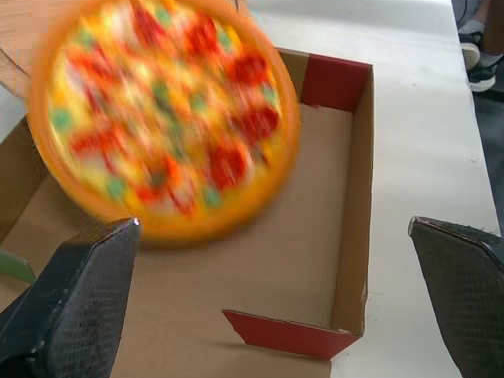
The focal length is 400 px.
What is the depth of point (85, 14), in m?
0.239
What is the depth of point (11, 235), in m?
0.242
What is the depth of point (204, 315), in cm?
21.6
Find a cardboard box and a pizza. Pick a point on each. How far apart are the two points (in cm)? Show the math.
Cardboard box: pixel (292, 268), depth ~ 23.8 cm
Pizza: pixel (172, 120), depth ~ 24.1 cm
Gap in the image plane ~ 11.6 cm
Depth gap = 24.1 - 23.8 = 0.3 cm
Distance = sqrt(gap in the image plane**2 + depth gap**2) = sqrt(11.6**2 + 0.3**2) = 11.6 cm
